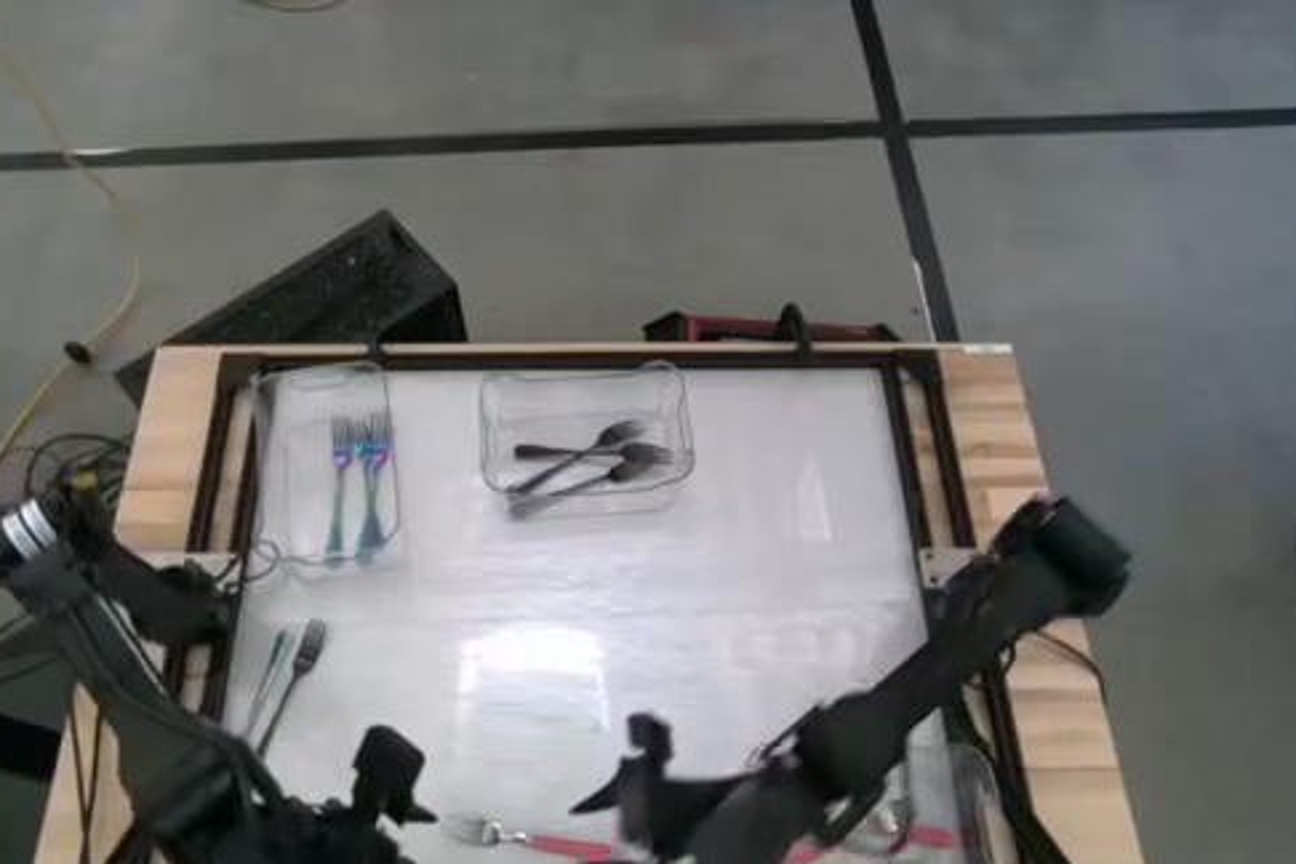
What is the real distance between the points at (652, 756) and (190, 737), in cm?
37.0
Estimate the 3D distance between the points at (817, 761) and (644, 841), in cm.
14.2
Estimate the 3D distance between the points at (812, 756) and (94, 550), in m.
0.567
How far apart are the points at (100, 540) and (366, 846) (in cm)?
31.2
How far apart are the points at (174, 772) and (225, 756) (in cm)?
3.2
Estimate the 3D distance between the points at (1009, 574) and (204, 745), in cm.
58.1
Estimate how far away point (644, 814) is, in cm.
63.2
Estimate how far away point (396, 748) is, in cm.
68.7
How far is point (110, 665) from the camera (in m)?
0.589
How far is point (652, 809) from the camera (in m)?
0.636
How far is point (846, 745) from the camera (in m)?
0.627
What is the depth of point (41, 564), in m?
0.603
